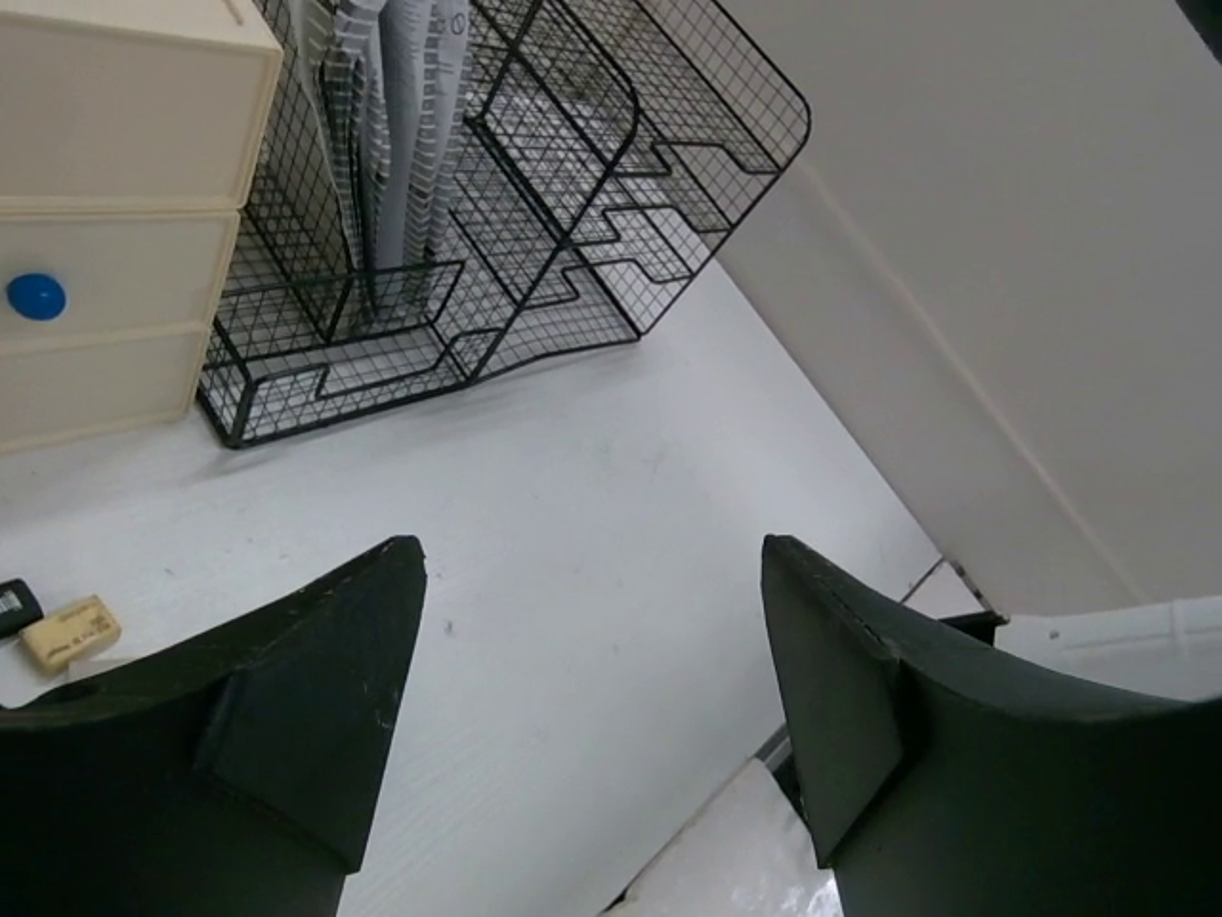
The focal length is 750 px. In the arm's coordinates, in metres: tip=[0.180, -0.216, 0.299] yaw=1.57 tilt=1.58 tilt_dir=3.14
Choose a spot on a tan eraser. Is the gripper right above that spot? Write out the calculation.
Tan eraser: pixel (83, 629)
Spot straight below the gripper: (275, 850)
Gap right in the picture ≈ -0.110 m
Gap up in the picture ≈ 0.078 m
Picture right, in the arm's axes = (cos(yaw), sin(yaw)) = (cos(1.57), sin(1.57)) = (0.001, 1.000)
Picture up, in the arm's axes = (-sin(yaw), cos(yaw)) = (-1.000, 0.001)
Move = gap right × picture right + gap up × picture up = -0.110 × (0.001, 1.000) + 0.078 × (-1.000, 0.001) = (-0.078, -0.110) m
New position = tip + move = (0.180, -0.216) + (-0.078, -0.110) = (0.102, -0.326) m
Length of the move = √((-0.078)² + (-0.110)²) = 0.135 m
Lined up (within 0.02 m)? 0.135 ≥ 0.02, so no
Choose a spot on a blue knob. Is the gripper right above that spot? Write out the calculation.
Blue knob: pixel (35, 295)
Spot straight below the gripper: (275, 850)
Gap right in the picture ≈ -0.164 m
Gap up in the picture ≈ 0.161 m
Picture right, in the arm's axes = (cos(yaw), sin(yaw)) = (cos(1.57), sin(1.57)) = (0.001, 1.000)
Picture up, in the arm's axes = (-sin(yaw), cos(yaw)) = (-1.000, 0.001)
Move = gap right × picture right + gap up × picture up = -0.164 × (0.001, 1.000) + 0.161 × (-1.000, 0.001) = (-0.161, -0.164) m
New position = tip + move = (0.180, -0.216) + (-0.161, -0.164) = (0.019, -0.380) m
Length of the move = √((-0.161)² + (-0.164)²) = 0.230 m
Lined up (within 0.02 m)? 0.230 ≥ 0.02, so no
